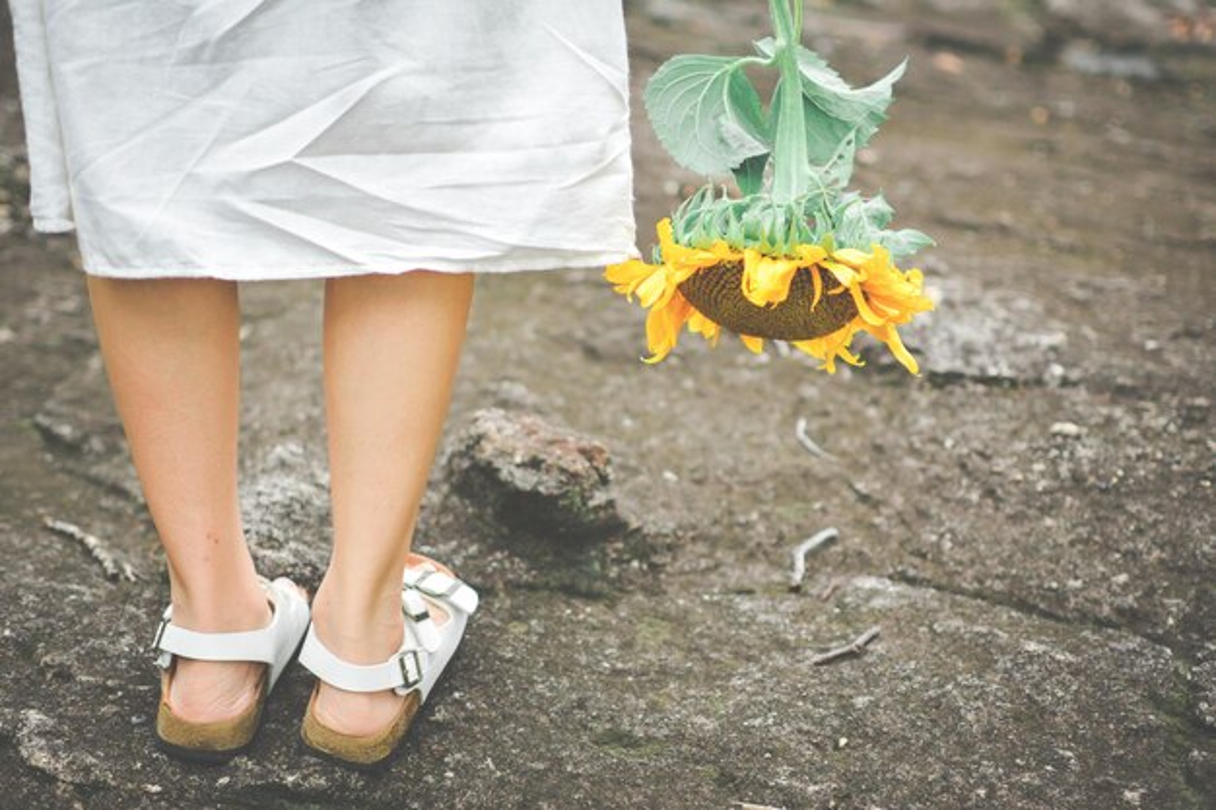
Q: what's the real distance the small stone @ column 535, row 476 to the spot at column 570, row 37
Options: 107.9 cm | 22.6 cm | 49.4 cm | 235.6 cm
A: 49.4 cm
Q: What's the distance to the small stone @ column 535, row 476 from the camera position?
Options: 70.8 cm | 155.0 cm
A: 155.0 cm
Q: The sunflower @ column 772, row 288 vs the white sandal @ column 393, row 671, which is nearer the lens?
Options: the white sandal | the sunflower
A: the sunflower
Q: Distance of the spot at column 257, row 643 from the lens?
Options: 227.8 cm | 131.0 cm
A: 131.0 cm
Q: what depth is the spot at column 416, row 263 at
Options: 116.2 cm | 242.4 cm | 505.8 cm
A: 116.2 cm
